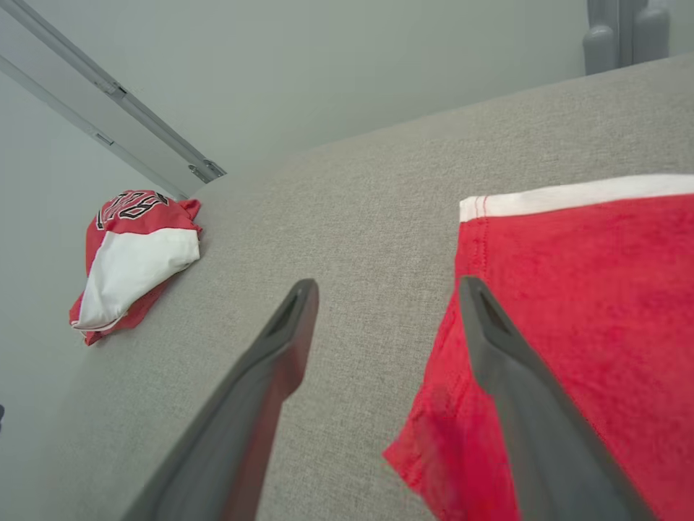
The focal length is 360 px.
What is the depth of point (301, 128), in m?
0.821
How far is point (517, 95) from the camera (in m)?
0.314
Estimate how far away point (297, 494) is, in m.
0.206
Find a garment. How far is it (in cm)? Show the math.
Location: (142, 232)
Endpoints: (125, 328), (153, 191)
Span in the image = sqrt((153 - 125)**2 + (328 - 191)**2) = 140 px
True span ~ 18.4 cm
Distance from the camera = focal length * true span / span in the image = 360 * 18.4 / 140 = 47.3 cm
